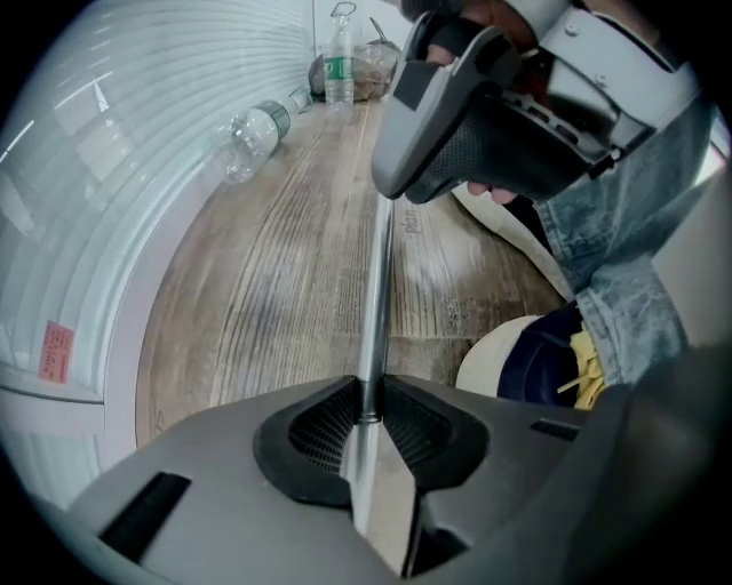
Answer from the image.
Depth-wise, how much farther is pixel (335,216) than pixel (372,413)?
3.1 inches.

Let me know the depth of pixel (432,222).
7.3 inches.

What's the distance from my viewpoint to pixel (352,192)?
7.8 inches.

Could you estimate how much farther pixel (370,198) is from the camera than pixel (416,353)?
2.7 inches.

